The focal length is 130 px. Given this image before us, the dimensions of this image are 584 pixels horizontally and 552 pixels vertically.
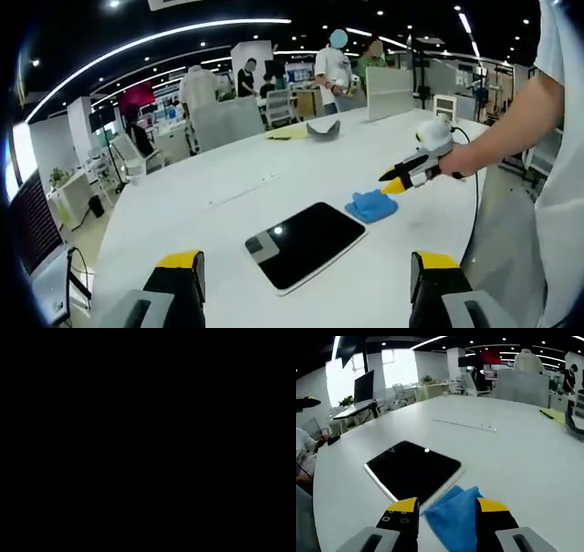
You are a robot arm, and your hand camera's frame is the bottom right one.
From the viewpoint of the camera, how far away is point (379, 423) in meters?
0.666

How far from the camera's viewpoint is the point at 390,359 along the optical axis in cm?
400.0

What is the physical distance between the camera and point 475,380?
2112mm

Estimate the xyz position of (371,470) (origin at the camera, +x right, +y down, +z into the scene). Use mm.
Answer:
(-178, 69, 290)

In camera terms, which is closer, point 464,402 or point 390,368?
point 464,402

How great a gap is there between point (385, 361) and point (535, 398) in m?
5.222

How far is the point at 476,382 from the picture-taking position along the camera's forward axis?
214.0 centimetres

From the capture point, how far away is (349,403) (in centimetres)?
215.0

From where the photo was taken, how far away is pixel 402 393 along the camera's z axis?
12.625ft

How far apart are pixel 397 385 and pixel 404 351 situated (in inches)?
82.78

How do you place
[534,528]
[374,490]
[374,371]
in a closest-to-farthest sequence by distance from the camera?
1. [534,528]
2. [374,490]
3. [374,371]

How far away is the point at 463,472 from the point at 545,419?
1.844 ft

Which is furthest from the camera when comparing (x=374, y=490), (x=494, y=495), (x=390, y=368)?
(x=390, y=368)

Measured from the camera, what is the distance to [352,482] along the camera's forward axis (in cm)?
25.9

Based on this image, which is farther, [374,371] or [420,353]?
[420,353]

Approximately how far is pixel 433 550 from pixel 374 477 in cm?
21.3

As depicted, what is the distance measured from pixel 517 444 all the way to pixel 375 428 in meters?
0.634

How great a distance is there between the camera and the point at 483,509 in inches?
3.40

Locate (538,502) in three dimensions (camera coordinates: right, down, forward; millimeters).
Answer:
(173, 103, 155)

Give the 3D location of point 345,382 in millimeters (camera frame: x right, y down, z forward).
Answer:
(-3223, -2067, 3037)

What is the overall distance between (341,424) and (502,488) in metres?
2.293

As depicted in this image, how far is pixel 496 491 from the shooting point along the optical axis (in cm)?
20.2

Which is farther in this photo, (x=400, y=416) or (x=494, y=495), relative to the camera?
(x=400, y=416)
